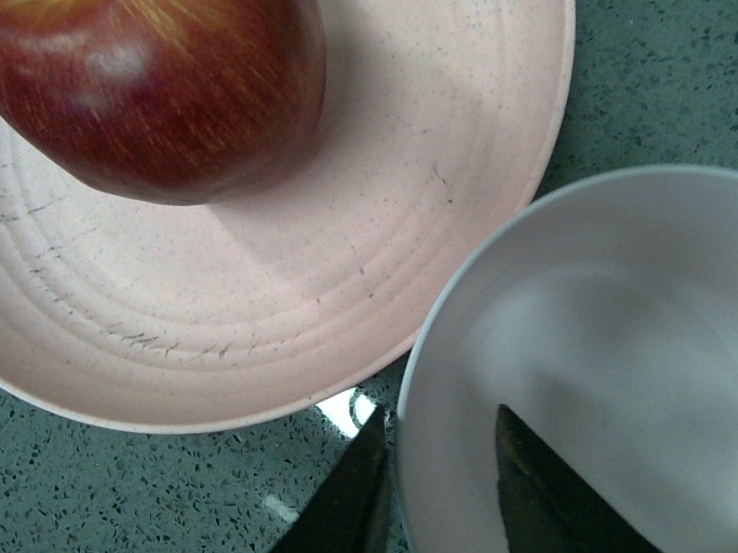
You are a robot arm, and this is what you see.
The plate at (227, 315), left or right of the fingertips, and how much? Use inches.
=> 2.4 in left
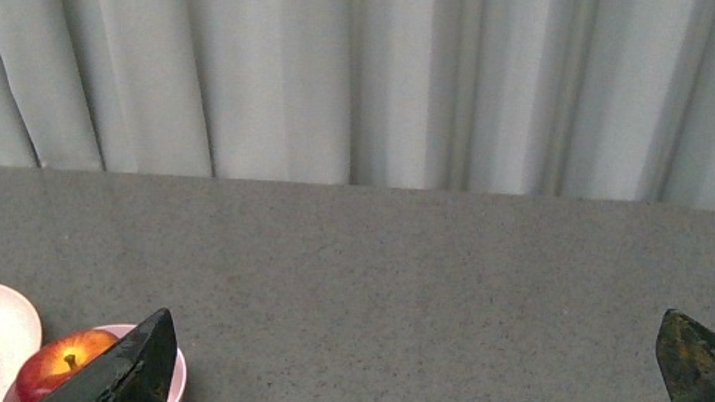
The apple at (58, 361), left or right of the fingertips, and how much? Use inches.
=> 7.7 in left
